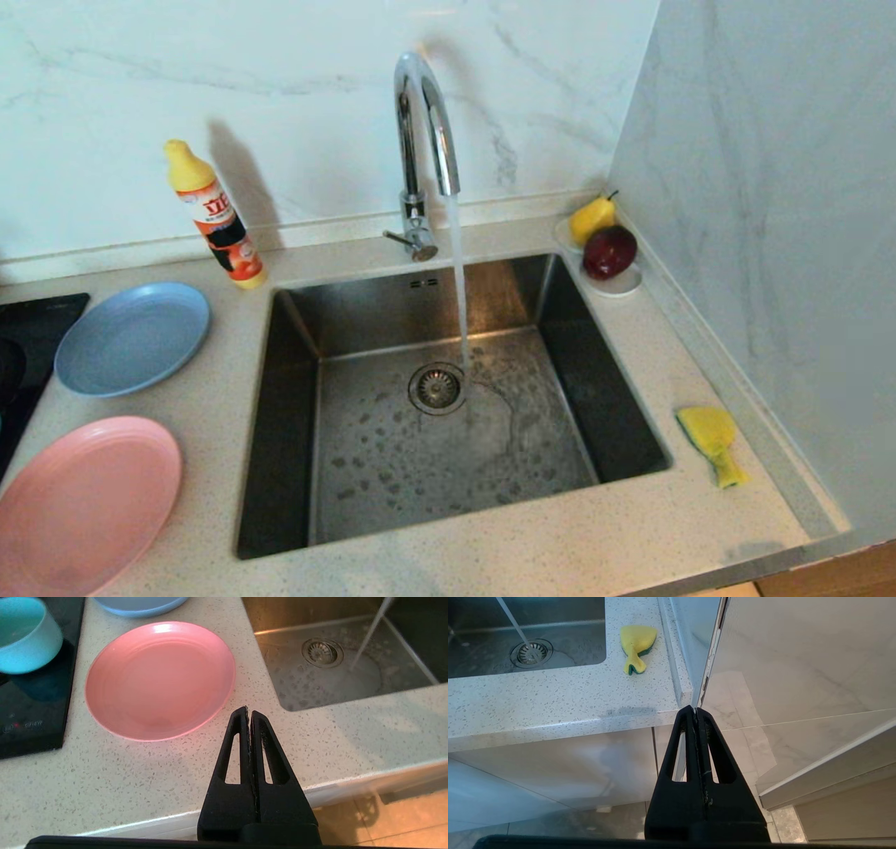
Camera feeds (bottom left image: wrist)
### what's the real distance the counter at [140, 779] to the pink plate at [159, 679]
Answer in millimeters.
154 mm

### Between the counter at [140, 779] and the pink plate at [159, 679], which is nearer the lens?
The counter

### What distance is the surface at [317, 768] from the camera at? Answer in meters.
0.274 m

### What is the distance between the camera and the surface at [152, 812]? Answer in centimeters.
25.6 cm

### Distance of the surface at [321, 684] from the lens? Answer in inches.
22.7 in

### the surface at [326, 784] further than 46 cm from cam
Nope

